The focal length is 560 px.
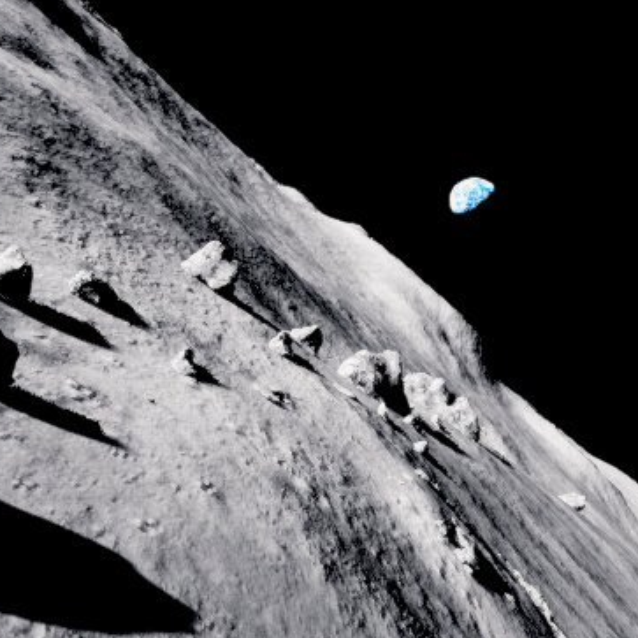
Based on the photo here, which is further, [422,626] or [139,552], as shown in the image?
[422,626]

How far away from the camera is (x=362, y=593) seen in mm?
20774

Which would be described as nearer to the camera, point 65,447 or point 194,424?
point 65,447

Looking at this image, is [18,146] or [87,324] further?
[18,146]

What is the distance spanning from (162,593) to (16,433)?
18.1 ft

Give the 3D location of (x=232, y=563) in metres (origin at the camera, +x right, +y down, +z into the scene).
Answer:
(-2.15, 6.21, 16.08)

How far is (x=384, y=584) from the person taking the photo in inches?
909

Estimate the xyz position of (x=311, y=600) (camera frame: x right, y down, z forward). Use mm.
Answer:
(-87, 7824, 17473)

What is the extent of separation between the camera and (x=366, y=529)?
89.7 ft

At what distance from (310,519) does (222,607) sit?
920cm

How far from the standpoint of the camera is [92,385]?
22.2 metres

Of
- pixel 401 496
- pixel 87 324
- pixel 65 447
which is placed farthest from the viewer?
pixel 401 496

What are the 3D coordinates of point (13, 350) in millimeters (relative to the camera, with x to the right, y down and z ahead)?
(-8156, 694, 16242)

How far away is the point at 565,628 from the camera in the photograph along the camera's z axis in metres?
49.1

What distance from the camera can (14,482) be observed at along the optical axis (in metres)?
13.3

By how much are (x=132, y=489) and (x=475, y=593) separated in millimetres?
22116

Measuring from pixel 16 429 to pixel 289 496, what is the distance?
449 inches

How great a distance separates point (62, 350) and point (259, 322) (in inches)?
1554

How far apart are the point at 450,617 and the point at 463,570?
6657 mm

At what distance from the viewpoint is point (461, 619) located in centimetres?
2726

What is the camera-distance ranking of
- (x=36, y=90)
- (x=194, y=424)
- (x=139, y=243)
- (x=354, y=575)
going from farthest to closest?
(x=36, y=90), (x=139, y=243), (x=194, y=424), (x=354, y=575)

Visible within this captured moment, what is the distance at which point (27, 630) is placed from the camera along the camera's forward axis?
10.2 metres

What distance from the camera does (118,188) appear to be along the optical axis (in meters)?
71.0
